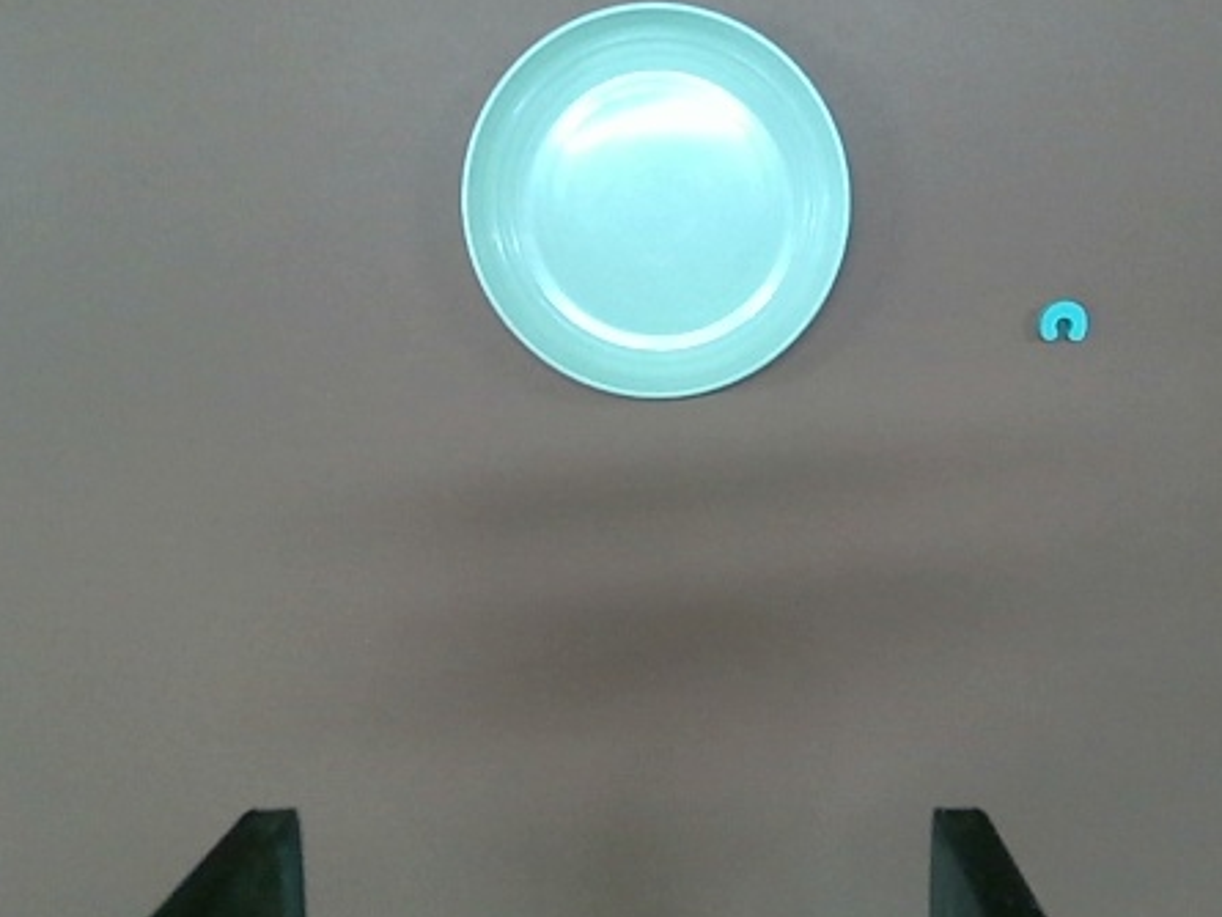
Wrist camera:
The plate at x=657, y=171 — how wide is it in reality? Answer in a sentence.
The true width of the plate at x=657, y=171 is 19.7 centimeters.
